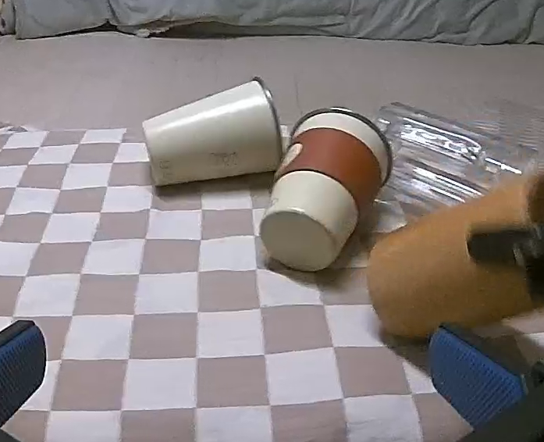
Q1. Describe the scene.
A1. Several cup-shaped objects lie on their sides on a checkered cloth, with a clear plastic item behind them. Blue ridged gripper fingers show at the lower left and right edges. Grey fabric runs along the top of the view.

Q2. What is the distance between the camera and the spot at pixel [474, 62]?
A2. 101 centimeters.

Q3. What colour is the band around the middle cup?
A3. The band is reddish-brown.

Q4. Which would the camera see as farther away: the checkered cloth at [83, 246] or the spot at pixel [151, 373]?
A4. The checkered cloth at [83, 246].

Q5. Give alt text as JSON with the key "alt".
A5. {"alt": "Cups lying on their sides on a checkered cloth, seen between a gripper's fingers"}

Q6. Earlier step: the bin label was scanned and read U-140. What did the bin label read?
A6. U-140

